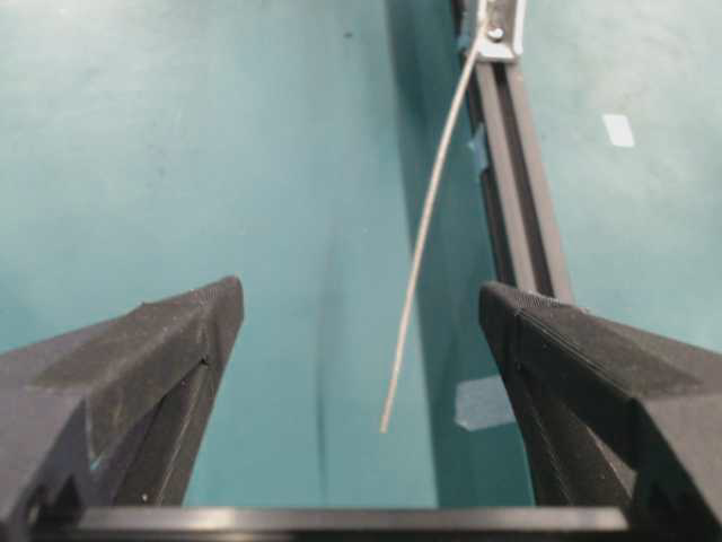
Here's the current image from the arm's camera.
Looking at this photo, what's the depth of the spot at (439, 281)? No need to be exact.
Roughly 0.28 m
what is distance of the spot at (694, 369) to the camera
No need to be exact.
Roughly 0.10 m
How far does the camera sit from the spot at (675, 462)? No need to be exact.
Roughly 0.09 m
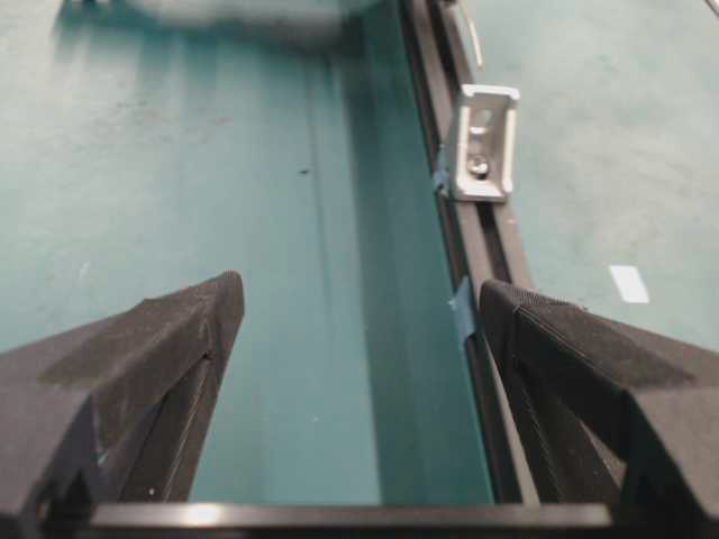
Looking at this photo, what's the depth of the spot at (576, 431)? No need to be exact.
Roughly 0.13 m
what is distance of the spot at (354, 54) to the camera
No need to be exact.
Roughly 0.35 m
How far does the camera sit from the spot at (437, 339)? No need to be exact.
Roughly 0.24 m
